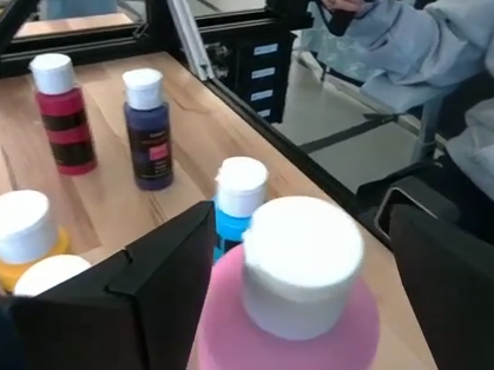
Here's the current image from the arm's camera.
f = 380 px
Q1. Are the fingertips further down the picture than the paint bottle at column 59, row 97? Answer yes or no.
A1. Yes.

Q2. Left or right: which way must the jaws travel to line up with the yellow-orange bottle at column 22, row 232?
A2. Left.

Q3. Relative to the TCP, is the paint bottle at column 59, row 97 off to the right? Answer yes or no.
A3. No.

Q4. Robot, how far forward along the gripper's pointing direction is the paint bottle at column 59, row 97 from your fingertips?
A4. Roughly 193 mm.

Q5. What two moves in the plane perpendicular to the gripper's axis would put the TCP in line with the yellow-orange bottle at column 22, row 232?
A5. Left: 117 mm and down: 29 mm.

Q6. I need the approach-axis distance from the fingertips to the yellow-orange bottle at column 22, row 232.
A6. Roughly 45 mm.

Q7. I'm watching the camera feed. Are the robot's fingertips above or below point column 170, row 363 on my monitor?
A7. Above.

